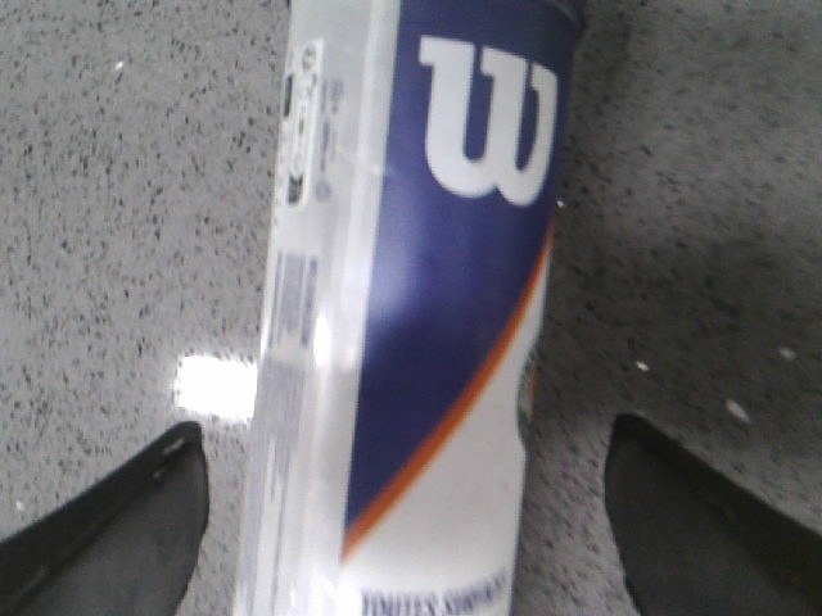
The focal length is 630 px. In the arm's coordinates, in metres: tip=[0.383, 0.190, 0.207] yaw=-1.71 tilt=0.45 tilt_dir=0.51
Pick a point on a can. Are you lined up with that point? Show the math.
Can: pixel (424, 105)
Where the gripper would land: (419, 465)
Offset right in the picture ≈ 0.005 m
Offset up in the picture ≈ 0.064 m
Picture right, in the arm's axes = (cos(yaw), sin(yaw)) = (cos(-1.71), sin(-1.71)) = (-0.139, -0.990)
Picture up, in the arm's axes = (-sin(yaw), cos(yaw)) = (0.990, -0.139)
Move = offset right · picture right + offset up · picture up = 0.005 · (-0.139, -0.990) + 0.064 · (0.990, -0.139) = (0.063, -0.014) m
Target = tip + move = (0.383, 0.190) + (0.063, -0.014) = (0.446, 0.176) m
Distance to move = √(0.063² + (-0.014)²) = 0.065 m
Lined up (within 0.02 m)? 0.065 ≥ 0.02, so no
